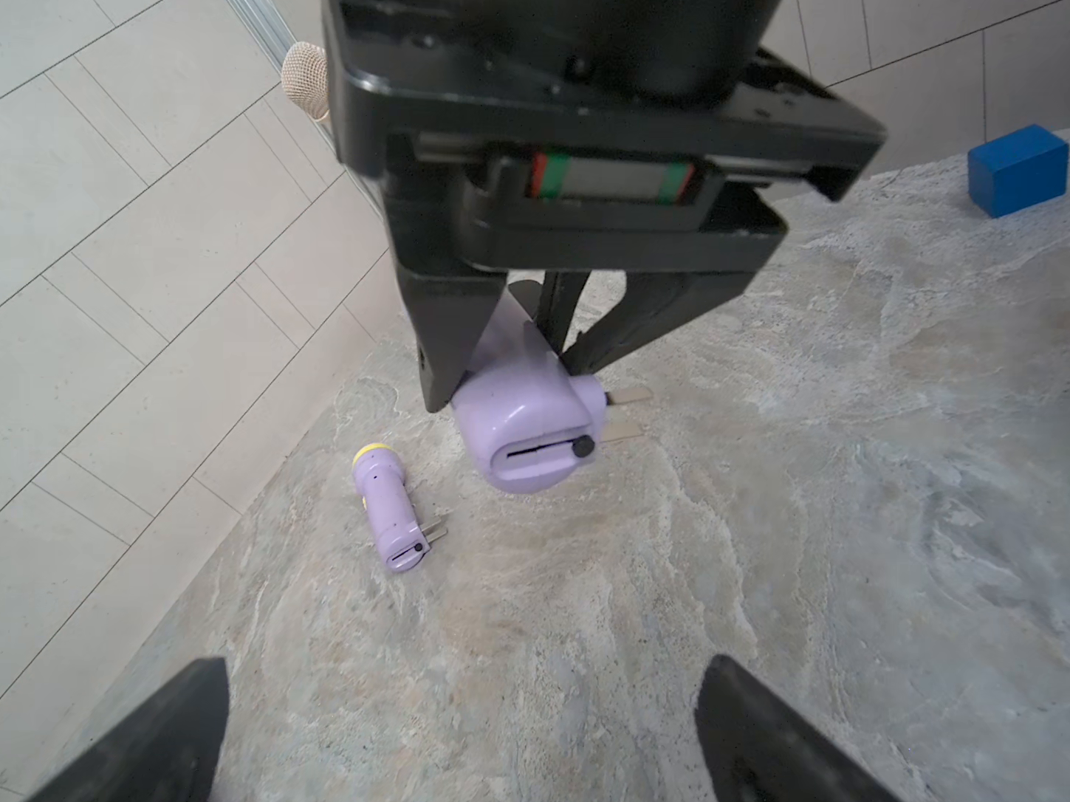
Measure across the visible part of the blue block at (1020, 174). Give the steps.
Physical span ~ 4.0 cm
Edge pixels: (1006, 135), (1031, 205)
Apparent span = sqrt((1031 - 1006)**2 + (205 - 135)**2) = 74 px
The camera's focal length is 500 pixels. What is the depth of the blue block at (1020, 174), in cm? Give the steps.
Depth = focal length * physical span / apparent span = 500 * 4.0 / 74 = 27.0 cm
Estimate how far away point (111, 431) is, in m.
0.562
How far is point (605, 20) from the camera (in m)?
0.076
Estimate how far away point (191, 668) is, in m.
0.082
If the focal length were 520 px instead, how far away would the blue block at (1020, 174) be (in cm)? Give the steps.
Depth = focal length * physical span / apparent span = 520 * 4.0 / 74 = 28.1 cm
